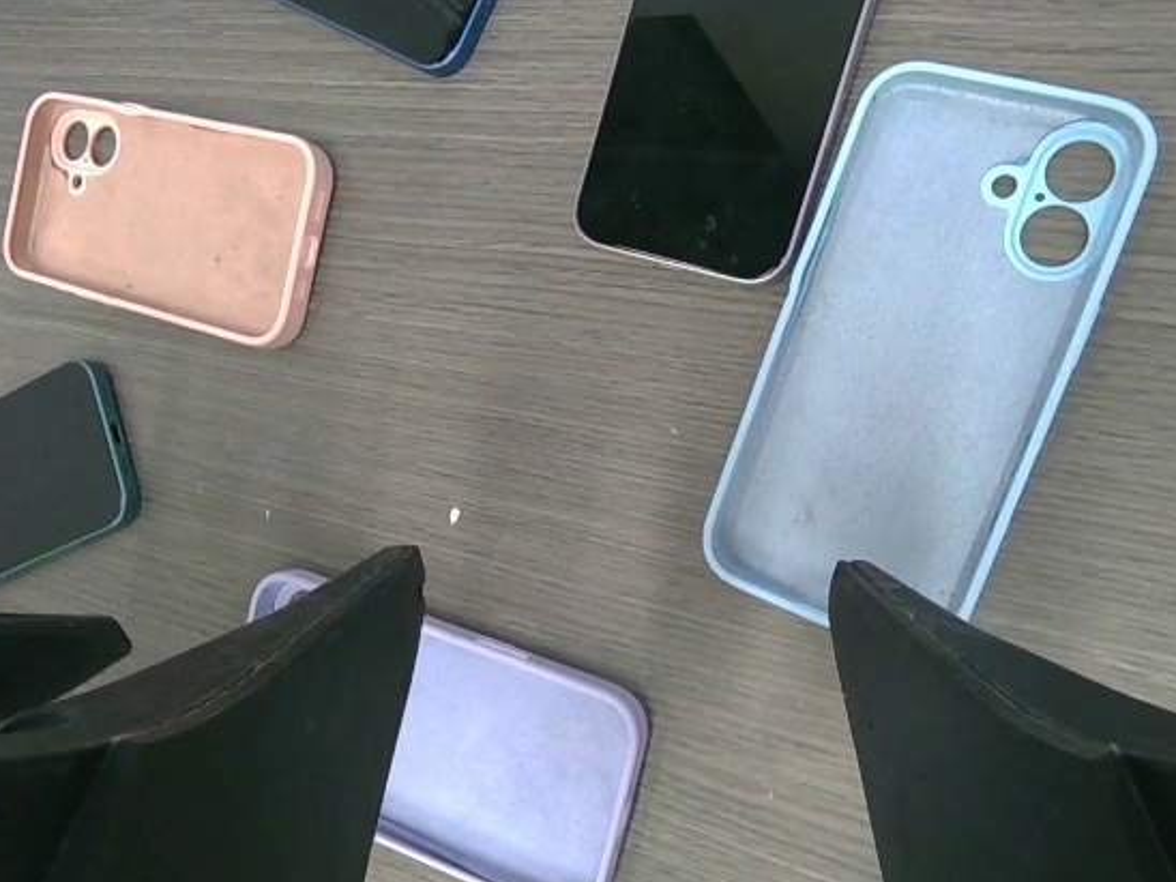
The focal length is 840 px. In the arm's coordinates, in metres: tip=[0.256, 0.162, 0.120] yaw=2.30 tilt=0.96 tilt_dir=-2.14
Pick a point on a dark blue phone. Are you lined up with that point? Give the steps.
Dark blue phone: pixel (417, 9)
Spot straight below the gripper: (754, 551)
Offset right in the picture ≈ -0.111 m
Offset up in the picture ≈ 0.179 m
Picture right, in the arm's axes = (cos(yaw), sin(yaw)) = (cos(2.30), sin(2.30)) = (-0.666, 0.746)
Picture up, in the arm's axes = (-sin(yaw), cos(yaw)) = (-0.746, -0.666)
Move = offset right * picture right + offset up * picture up = -0.111 * (-0.666, 0.746) + 0.179 * (-0.746, -0.666) = (-0.060, -0.202) m
Target = tip + move = (0.256, 0.162) + (-0.060, -0.202) = (0.196, -0.040) m
Length of the move = sqrt((-0.060)^2 + (-0.202)^2) = 0.211 m
Lined up (within 0.02 m)? 0.211 >= 0.02, so no
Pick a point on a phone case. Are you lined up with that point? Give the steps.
Phone case: pixel (185, 219)
Spot straight below the gripper: (754, 551)
Offset right in the picture ≈ -0.221 m
Offset up in the picture ≈ 0.122 m
Picture right, in the arm's axes = (cos(yaw), sin(yaw)) = (cos(2.30), sin(2.30)) = (-0.666, 0.746)
Picture up, in the arm's axes = (-sin(yaw), cos(yaw)) = (-0.746, -0.666)
Move = offset right * picture right + offset up * picture up = -0.221 * (-0.666, 0.746) + 0.122 * (-0.746, -0.666) = (0.056, -0.246) m
Target = tip + move = (0.256, 0.162) + (0.056, -0.246) = (0.312, -0.084) m
Length of the move = sqrt(0.056^2 + (-0.246)^2) = 0.252 m
Lined up (within 0.02 m)? 0.252 >= 0.02, so no
